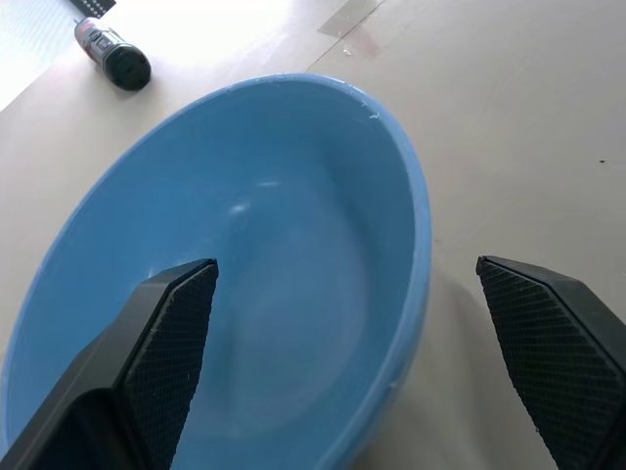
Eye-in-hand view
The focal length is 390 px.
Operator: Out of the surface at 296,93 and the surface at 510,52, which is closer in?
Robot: From the camera's viewpoint, the closer of the surface at 296,93 and the surface at 510,52 is the surface at 296,93.
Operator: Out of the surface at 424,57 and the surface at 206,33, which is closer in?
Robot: From the camera's viewpoint, the closer of the surface at 424,57 and the surface at 206,33 is the surface at 424,57.
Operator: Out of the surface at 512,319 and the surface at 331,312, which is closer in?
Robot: From the camera's viewpoint, the closer of the surface at 512,319 and the surface at 331,312 is the surface at 512,319.
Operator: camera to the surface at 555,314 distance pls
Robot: By my estimate, the surface at 555,314 is 7.1 cm from the camera.
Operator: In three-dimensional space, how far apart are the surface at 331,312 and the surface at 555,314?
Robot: The surface at 331,312 and the surface at 555,314 sit about 6.7 cm from each other.
